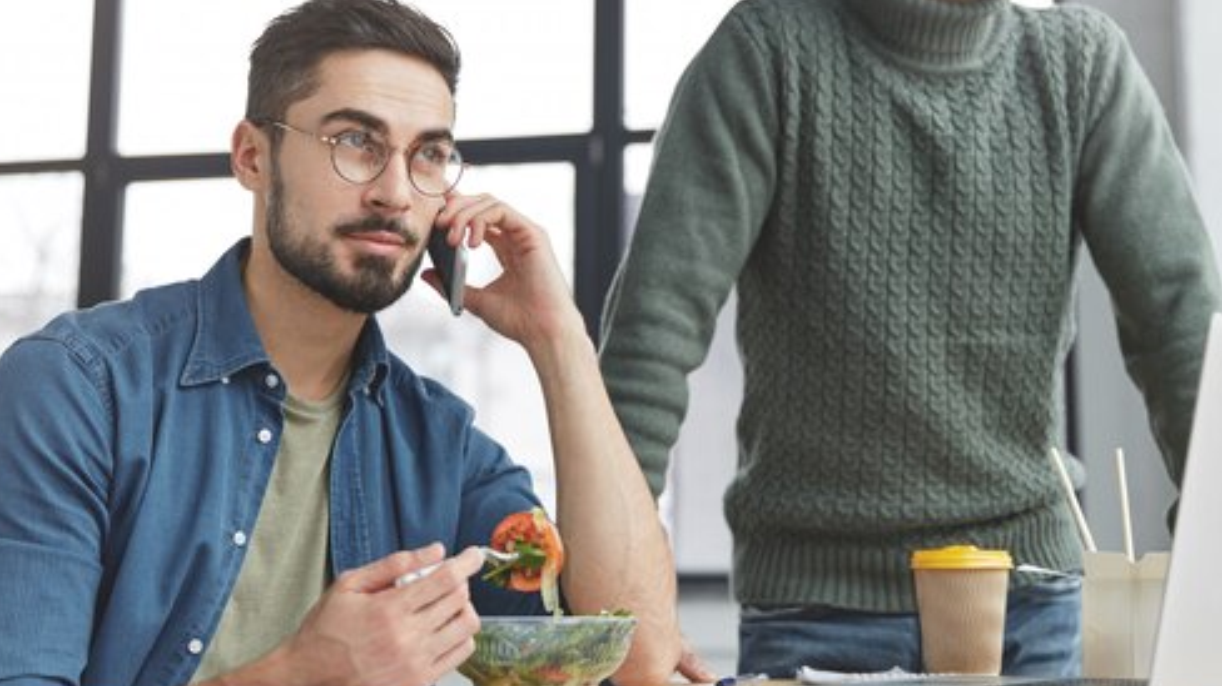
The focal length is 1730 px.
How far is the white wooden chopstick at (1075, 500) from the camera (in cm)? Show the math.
Edges: (1055, 447), (1091, 553)
Actual size ≈ 10.3 cm
Size in the image = √((1091 − 1055)² + (553 − 447)²) = 112 px
Depth = focal length × actual size ÷ size in the image = 1730 × 10.3 ÷ 112 = 159.1 cm
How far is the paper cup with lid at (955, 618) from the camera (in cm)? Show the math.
Edges: (962, 544), (962, 675)
Actual size ≈ 10.9 cm
Size in the image = 675 − 544 = 131 px
Depth = focal length × actual size ÷ size in the image = 1730 × 10.9 ÷ 131 = 143.9 cm
